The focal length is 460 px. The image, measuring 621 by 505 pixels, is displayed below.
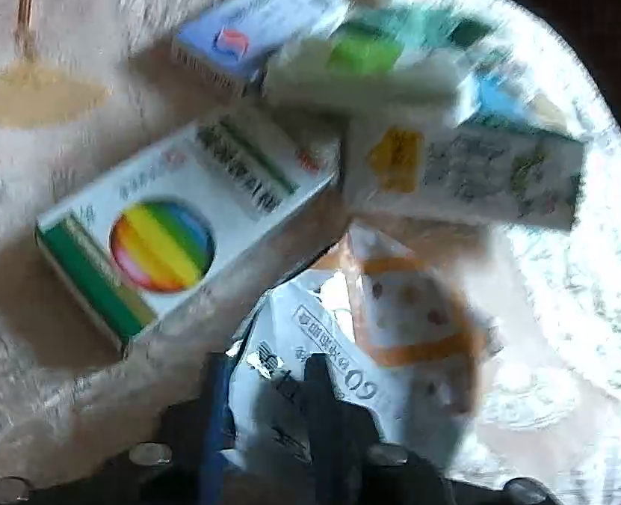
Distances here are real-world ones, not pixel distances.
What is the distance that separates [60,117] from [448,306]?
0.172 metres

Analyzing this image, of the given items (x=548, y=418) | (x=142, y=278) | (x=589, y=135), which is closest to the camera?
(x=142, y=278)

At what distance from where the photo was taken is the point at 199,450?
0.254ft

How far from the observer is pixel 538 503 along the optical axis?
2.62 inches

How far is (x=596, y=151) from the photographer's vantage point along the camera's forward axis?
35.3 cm

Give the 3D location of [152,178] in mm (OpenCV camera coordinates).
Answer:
(-53, -25, 147)

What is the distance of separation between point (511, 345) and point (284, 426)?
14.6cm

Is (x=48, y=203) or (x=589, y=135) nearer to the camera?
(x=48, y=203)

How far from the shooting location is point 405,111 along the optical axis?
15.5 centimetres

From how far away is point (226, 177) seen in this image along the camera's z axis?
15.9cm

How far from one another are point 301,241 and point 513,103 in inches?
6.58

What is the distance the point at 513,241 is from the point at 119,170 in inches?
8.28

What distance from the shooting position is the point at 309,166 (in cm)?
17.7

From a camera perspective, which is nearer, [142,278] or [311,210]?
[142,278]

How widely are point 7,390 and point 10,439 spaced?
16 mm

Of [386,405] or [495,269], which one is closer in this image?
[386,405]

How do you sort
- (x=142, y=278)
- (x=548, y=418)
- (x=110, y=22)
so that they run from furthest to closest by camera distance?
1. (x=110, y=22)
2. (x=548, y=418)
3. (x=142, y=278)

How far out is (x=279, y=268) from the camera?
0.182m

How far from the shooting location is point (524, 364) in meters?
0.213

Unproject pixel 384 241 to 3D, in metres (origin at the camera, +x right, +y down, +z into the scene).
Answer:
(0.027, -0.004, 0.167)

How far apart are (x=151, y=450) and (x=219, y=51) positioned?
0.178 m

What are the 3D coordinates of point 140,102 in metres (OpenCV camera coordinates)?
(-0.075, -0.068, 0.190)

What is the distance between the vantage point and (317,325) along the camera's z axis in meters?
0.141
